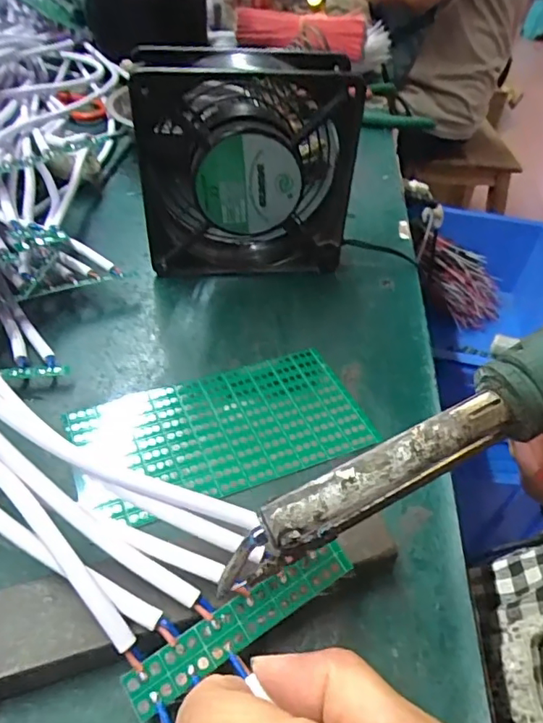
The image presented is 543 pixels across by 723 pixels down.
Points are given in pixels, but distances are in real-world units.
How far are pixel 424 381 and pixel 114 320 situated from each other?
0.577ft

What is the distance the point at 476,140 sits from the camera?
1274 mm

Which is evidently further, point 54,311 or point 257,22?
point 257,22

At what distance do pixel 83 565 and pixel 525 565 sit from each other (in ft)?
0.89

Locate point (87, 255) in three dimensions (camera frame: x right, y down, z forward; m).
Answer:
(-0.110, -0.063, 0.319)

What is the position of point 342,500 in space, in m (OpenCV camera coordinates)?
(0.021, 0.040, 0.156)

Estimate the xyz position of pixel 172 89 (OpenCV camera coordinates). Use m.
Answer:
(-0.049, -0.135, 0.265)

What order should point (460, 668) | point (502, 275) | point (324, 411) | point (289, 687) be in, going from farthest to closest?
point (502, 275) → point (324, 411) → point (460, 668) → point (289, 687)

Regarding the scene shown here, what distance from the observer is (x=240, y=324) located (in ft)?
1.01

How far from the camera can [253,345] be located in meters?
0.30

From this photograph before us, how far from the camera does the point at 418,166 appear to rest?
121.3cm

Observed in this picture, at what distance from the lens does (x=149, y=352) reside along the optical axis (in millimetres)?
286

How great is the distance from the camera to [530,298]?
3.774 ft

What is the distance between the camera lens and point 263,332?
30.5 centimetres

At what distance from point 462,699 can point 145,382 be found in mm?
186

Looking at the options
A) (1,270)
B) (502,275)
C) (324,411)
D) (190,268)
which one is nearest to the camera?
(324,411)

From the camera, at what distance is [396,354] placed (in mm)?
298

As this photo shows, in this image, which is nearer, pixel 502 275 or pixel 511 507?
pixel 511 507

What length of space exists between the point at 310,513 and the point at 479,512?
84.0 centimetres

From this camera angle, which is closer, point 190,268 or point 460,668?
point 460,668

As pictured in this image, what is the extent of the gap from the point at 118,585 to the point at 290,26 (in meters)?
0.64

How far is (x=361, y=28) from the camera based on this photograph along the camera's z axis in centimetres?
61.0
